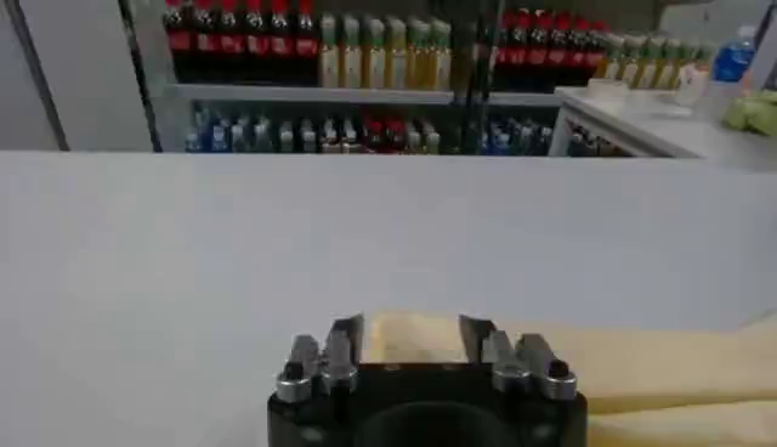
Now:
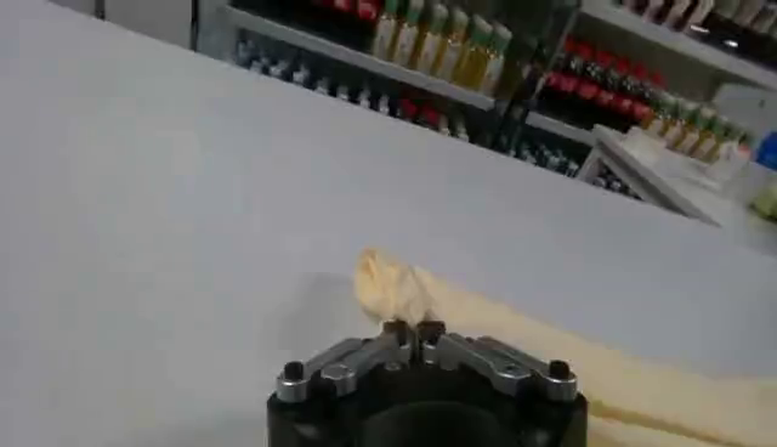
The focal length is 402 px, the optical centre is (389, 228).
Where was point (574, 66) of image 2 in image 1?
[518, 36]
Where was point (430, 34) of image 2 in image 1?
[373, 51]
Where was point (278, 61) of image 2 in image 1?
[237, 120]
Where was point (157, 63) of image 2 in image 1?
[128, 179]
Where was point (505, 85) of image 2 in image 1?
[459, 75]
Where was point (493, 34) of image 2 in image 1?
[433, 31]
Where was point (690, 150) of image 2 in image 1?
[651, 82]
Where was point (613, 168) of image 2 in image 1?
[584, 124]
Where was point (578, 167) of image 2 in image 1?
[551, 131]
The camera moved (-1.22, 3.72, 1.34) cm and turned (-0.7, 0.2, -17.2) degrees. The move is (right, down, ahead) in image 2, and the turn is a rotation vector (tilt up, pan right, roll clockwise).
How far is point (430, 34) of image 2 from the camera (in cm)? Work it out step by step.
In image 1: (373, 51)
Lens distortion: small
With the camera's turn undone = (373, 51) rotated by (0.7, -0.2, 17.2) degrees = (426, 48)
Shift in y = 48 − 34 = 14 px
Pixels from centre = 48 − 228 = -180 px
Depth = (focal length × move down − pixels from centre × move ahead) ÷ shift = (402 × 3.72 − (-180) × 1.34) ÷ 14 = (1495.44 − (-241.2)) ÷ 14 = 1736.64 ÷ 14 = 124.0 cm
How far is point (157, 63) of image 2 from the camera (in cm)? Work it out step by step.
In image 1: (128, 179)
Lens distortion: small
With the camera's turn undone = (128, 179) rotated by (0.7, -0.2, 17.2) degrees = (152, 98)
Shift in y = 98 − 63 = 35 px
Pixels from centre = 98 − 228 = -130 px
Depth = (focal length × move down − pixels from centre × move ahead) ÷ shift = (402 × 3.72 − (-130) × 1.34) ÷ 35 = (1495.44 − (-174.2)) ÷ 35 = 1669.64 ÷ 35 = 47.7 cm
